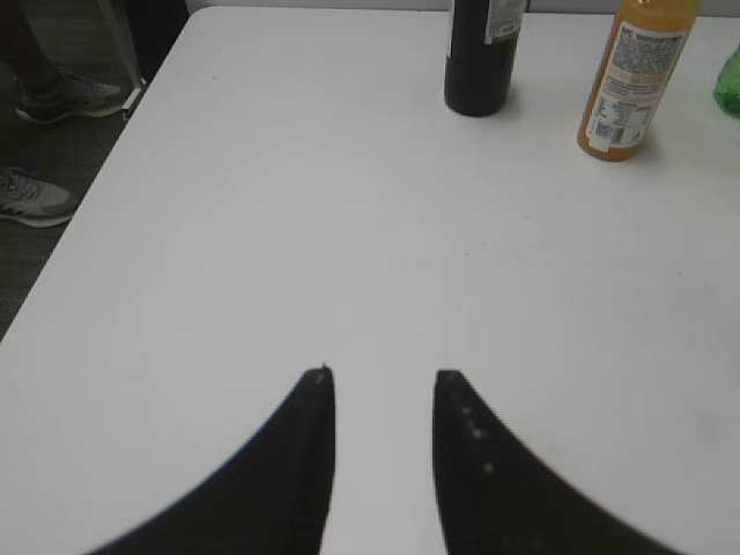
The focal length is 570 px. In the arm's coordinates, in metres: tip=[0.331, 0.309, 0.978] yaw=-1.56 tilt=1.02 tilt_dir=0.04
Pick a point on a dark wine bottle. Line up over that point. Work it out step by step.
Dark wine bottle: at (485, 59)
Spot straight below the gripper: below the picture
Error right in the picture ~ 0.082 m
Error up in the picture ~ 0.374 m
Picture right, in the arm's axes = (cos(yaw), sin(yaw)) = (cos(-1.56), sin(-1.56)) = (0.011, -1.000)
Picture up, in the arm's axes = (-sin(yaw), cos(yaw)) = (1.000, 0.011)
Move = error right * picture right + error up * picture up = 0.082 * (0.011, -1.000) + 0.374 * (1.000, 0.011) = (0.375, -0.078) m
New position = tip + move = (0.331, 0.309) + (0.375, -0.078) = (0.706, 0.231) m
Length of the move = sqrt(0.375**2 + (-0.078)**2) = 0.383 m
Lined up before moving (within 0.02 m)? 0.383 >= 0.02, so no
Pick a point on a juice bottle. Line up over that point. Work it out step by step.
Juice bottle: at (636, 81)
Spot straight below the gripper: below the picture
Error right in the picture ~ 0.182 m
Error up in the picture ~ 0.311 m
Picture right, in the arm's axes = (cos(yaw), sin(yaw)) = (cos(-1.56), sin(-1.56)) = (0.011, -1.000)
Picture up, in the arm's axes = (-sin(yaw), cos(yaw)) = (1.000, 0.011)
Move = error right * picture right + error up * picture up = 0.182 * (0.011, -1.000) + 0.311 * (1.000, 0.011) = (0.313, -0.179) m
New position = tip + move = (0.331, 0.309) + (0.313, -0.179) = (0.644, 0.130) m
Length of the move = sqrt(0.313**2 + (-0.179)**2) = 0.361 m
Lined up before moving (within 0.02 m)? 0.361 >= 0.02, so no
